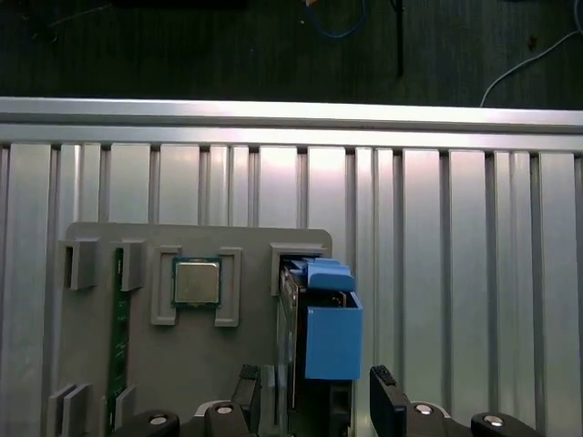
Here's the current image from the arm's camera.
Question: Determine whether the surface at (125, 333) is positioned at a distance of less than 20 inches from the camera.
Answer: yep

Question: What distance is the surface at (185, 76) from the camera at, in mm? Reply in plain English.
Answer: The camera sees the surface at (185, 76) at a depth of 1083 millimeters.

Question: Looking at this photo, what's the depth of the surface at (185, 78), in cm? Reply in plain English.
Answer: Measured from the camera, the surface at (185, 78) is 108.2 centimeters away.

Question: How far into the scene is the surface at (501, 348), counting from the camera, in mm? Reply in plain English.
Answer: Seen from the camera, the surface at (501, 348) lies at a depth of 295 millimeters.

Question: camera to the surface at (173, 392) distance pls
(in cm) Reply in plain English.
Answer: The estimated depth of the surface at (173, 392) from the camera is 27.3 centimeters.

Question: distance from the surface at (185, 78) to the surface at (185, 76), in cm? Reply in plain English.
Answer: distance from the surface at (185, 78) to the surface at (185, 76) is roughly 0.9 centimeters

